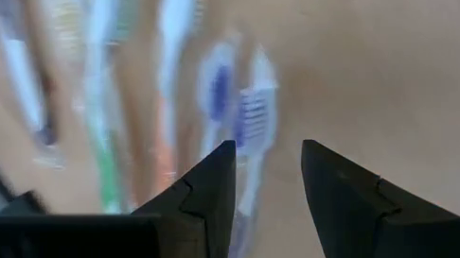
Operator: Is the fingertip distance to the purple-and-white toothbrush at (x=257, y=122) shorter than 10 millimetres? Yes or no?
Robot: no
